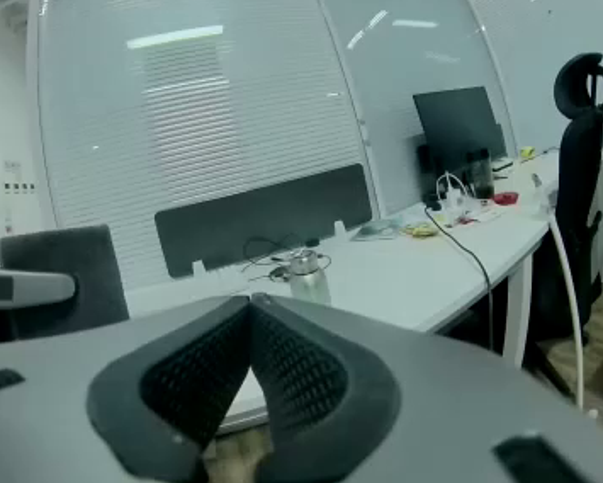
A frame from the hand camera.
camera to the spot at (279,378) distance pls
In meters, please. about 0.098 m
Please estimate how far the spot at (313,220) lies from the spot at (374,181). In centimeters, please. about 33.4 cm
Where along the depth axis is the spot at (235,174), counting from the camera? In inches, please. about 35.0 in
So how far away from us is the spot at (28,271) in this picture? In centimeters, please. about 14.5 cm
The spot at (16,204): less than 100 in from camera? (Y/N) Y
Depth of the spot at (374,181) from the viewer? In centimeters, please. about 108.0 cm
